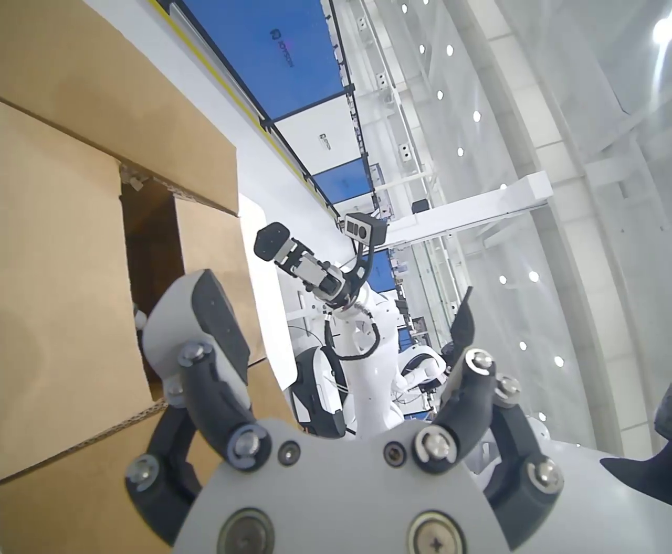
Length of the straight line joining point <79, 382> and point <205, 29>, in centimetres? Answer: 279.4 centimetres.
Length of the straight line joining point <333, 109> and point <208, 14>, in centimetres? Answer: 146.0 centimetres.
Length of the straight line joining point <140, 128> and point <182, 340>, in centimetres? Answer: 27.6 centimetres.
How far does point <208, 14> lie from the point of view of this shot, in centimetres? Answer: 173.0 centimetres.
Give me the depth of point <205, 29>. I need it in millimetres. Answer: 1832 millimetres.
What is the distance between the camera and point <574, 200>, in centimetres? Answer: 386.4 centimetres.
